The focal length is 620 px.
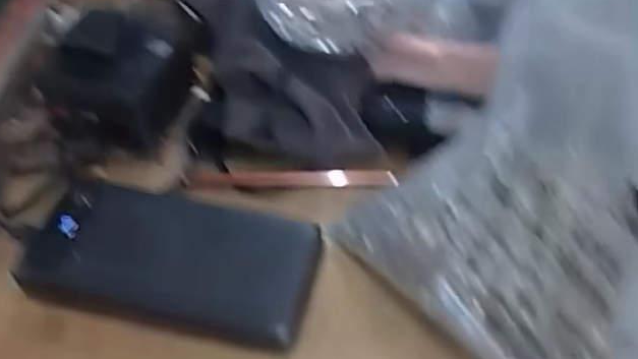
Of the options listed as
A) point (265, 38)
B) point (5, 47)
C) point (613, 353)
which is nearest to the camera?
point (613, 353)

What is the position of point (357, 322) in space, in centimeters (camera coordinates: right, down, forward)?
(2.1, 7.7, 33.0)

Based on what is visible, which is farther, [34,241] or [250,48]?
[250,48]

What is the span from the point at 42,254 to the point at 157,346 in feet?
0.275

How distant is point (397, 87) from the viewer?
1.392 feet

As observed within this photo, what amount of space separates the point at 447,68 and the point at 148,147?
0.200 metres

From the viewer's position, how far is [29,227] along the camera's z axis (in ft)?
1.166

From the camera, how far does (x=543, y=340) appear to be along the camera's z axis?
0.843 ft

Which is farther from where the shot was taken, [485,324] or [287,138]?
[287,138]

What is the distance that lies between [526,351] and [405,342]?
0.247 feet

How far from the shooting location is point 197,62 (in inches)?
18.35

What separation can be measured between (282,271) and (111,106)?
0.507ft

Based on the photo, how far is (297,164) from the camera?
0.387 m

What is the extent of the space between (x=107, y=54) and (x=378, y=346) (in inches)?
8.92

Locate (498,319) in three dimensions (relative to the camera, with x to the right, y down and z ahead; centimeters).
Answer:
(7.9, 6.2, 27.0)

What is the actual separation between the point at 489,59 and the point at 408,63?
0.175 feet

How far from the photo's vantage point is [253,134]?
0.378 meters

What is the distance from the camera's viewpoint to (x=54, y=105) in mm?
393

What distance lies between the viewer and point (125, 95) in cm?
37.0

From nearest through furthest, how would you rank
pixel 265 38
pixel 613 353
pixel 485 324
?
pixel 613 353 → pixel 485 324 → pixel 265 38

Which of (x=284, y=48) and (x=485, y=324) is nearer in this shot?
(x=485, y=324)

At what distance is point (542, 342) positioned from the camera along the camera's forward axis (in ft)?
0.842

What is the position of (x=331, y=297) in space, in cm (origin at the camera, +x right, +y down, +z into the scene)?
(0.7, 6.5, 33.8)
